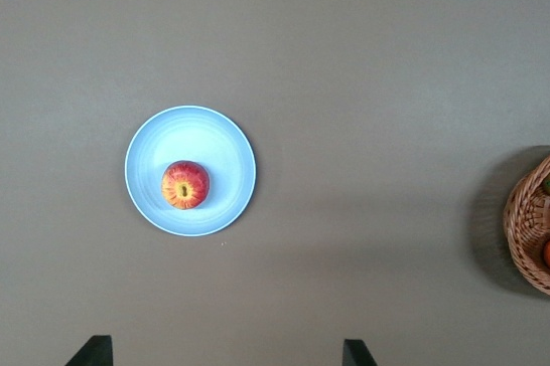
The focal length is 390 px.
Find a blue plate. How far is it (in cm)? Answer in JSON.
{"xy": [225, 139], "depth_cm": 60.0}
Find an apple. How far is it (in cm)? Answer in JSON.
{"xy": [185, 185], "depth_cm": 55.8}
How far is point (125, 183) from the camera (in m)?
0.62
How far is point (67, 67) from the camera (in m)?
0.59
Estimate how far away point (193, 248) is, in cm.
63.8
